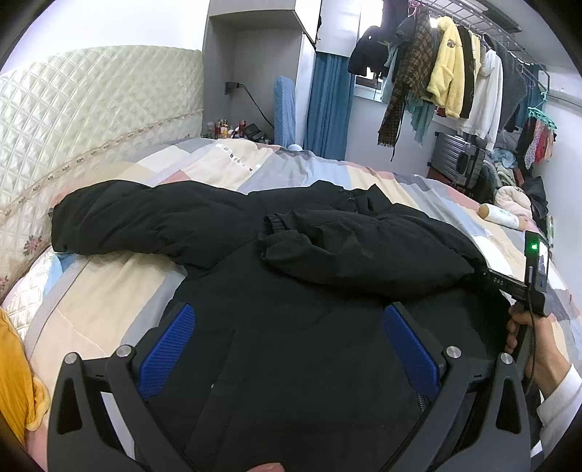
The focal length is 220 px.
* **estimated depth of the black jacket at (291, 326):** 235 millimetres
* **measured depth of the point at (180, 407):** 140 millimetres
* **depth reading for the point at (430, 215):** 577 millimetres
* **the point at (177, 70) z distance from camera:** 631 millimetres
* **nearest to cam (the point at (180, 145)|the point at (158, 384)):** the point at (158, 384)
* **camera range to the point at (286, 59):** 1014 millimetres
* **estimated 3D distance, the black jacket at (291, 326) to the point at (119, 287):** 263 millimetres
* **real distance the point at (180, 145) to the point at (180, 407):** 700 millimetres
